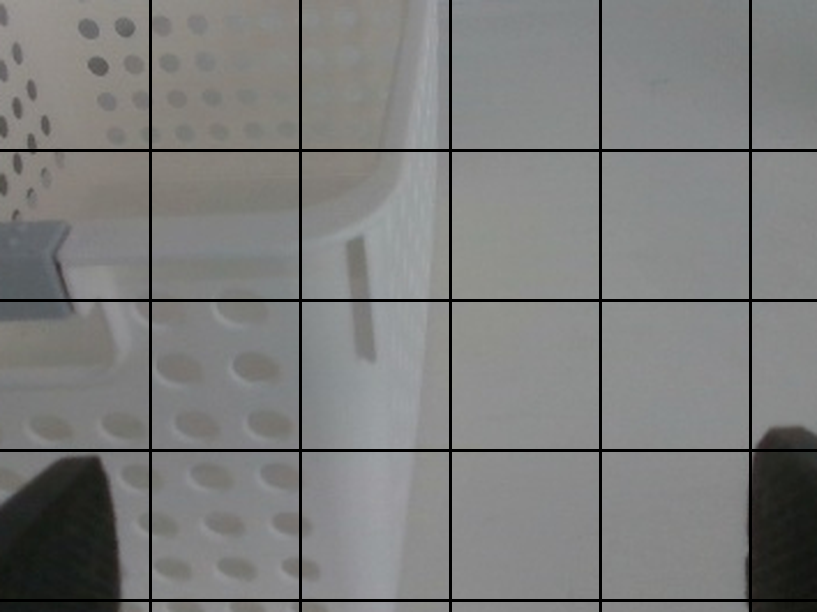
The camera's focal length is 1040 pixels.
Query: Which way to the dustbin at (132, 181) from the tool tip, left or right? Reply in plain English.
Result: I'm going with left.
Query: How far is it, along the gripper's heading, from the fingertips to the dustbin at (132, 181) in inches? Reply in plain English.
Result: The dustbin at (132, 181) is 13.2 inches ahead.
